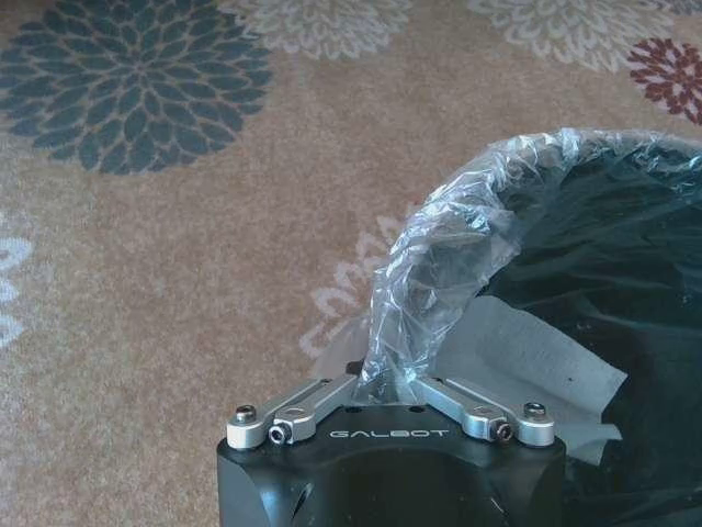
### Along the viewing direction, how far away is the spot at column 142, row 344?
About 467 millimeters from the camera.

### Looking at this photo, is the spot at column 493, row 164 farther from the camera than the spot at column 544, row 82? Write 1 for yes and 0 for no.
0

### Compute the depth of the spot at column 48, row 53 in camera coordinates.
About 613 millimeters from the camera.

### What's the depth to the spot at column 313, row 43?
The depth is 691 millimeters.

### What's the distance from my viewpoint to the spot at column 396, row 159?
That's 615 millimeters.

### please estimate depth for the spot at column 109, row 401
Maybe 439 millimeters.

